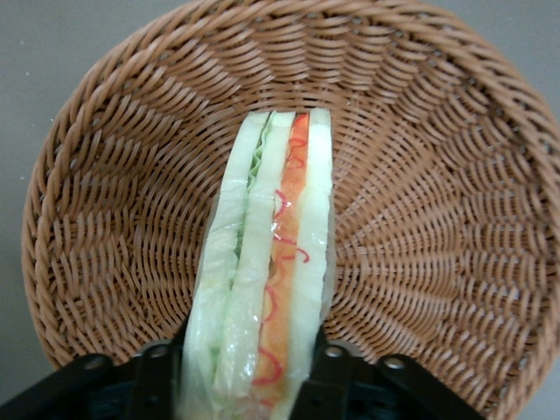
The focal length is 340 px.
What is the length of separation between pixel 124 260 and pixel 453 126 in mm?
214

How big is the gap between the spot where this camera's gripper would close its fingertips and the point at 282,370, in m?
0.05

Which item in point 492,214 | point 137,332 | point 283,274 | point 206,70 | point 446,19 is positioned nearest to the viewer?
point 283,274

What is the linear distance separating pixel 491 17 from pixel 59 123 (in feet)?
0.81

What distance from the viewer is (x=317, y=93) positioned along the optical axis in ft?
0.65

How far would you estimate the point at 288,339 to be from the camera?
11.7 cm

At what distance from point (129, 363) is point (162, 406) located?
39 mm

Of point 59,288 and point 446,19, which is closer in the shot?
point 446,19

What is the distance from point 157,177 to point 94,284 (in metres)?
0.07

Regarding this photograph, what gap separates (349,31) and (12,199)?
23.3cm

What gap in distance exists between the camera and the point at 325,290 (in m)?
0.14

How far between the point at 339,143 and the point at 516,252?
0.12 meters

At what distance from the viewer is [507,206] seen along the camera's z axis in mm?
188

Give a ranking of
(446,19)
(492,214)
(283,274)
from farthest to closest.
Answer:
(492,214)
(446,19)
(283,274)

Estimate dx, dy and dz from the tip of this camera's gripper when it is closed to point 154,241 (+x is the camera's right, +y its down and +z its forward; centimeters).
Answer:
(-7.0, -3.5, 5.4)

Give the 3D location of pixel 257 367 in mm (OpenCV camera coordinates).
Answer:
(-8, 51, 112)

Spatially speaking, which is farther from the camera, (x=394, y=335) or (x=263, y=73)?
(x=394, y=335)

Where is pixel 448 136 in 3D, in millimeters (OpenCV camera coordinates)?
(96, -45, 195)

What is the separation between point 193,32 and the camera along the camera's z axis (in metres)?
0.15

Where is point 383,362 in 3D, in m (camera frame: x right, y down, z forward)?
(0.033, 0.048, 0.109)

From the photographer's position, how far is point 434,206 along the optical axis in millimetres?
210

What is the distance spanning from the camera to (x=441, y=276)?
0.22m

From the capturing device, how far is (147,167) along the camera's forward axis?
0.21m

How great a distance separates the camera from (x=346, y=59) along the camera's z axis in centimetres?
17.8

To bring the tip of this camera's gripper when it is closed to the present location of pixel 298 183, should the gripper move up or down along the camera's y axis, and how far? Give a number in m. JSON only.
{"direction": "up", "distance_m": 0.067}

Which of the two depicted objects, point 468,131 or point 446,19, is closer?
point 446,19

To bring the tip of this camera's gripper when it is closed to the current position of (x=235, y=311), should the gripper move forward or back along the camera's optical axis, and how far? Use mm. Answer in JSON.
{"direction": "back", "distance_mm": 44}
